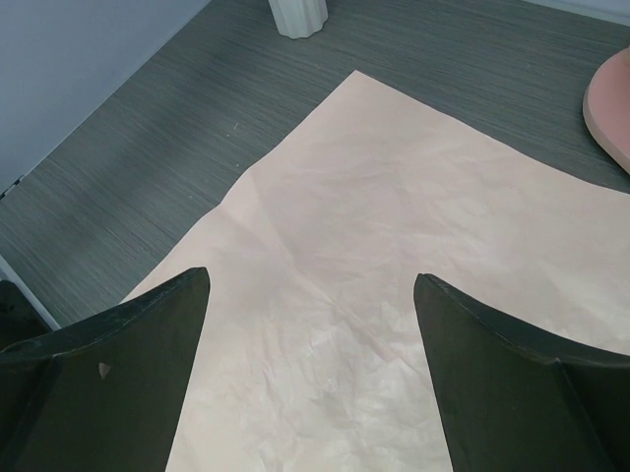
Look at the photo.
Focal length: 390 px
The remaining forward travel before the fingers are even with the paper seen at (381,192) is 0.24 m.
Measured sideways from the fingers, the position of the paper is 0.08 m to the right.
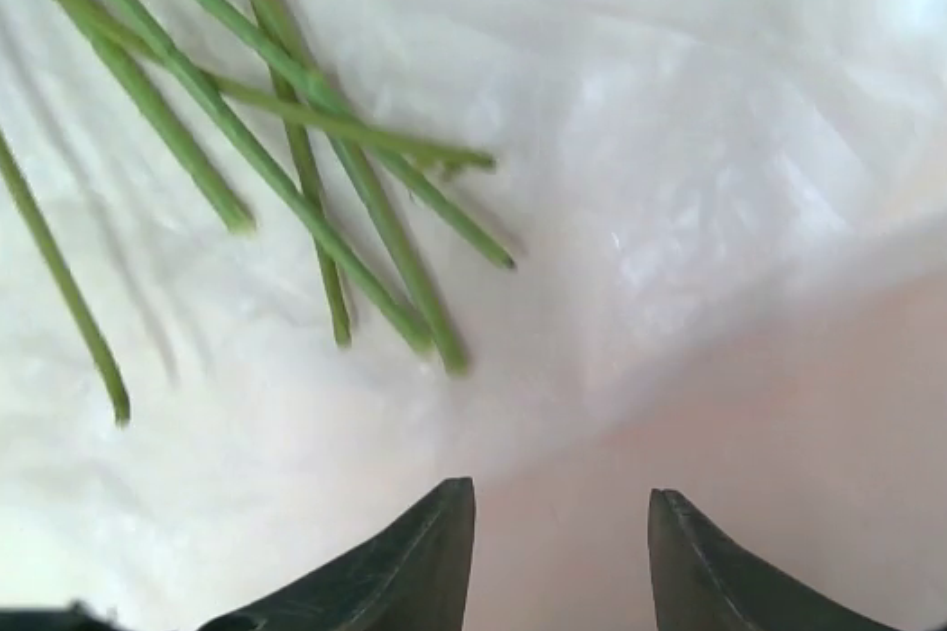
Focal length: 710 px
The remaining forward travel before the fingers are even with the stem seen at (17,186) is 0.08 m.
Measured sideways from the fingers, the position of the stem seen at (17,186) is 0.14 m to the left.
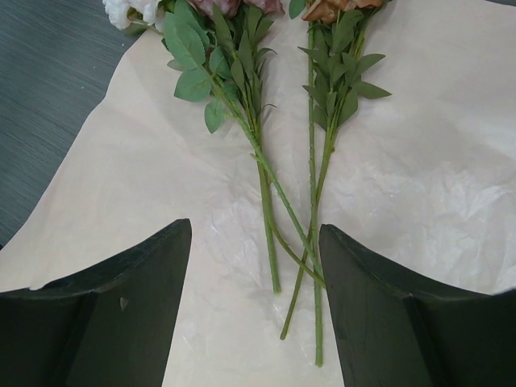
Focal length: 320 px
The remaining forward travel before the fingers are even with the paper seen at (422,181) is 0.10 m.
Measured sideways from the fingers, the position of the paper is 0.14 m to the right.
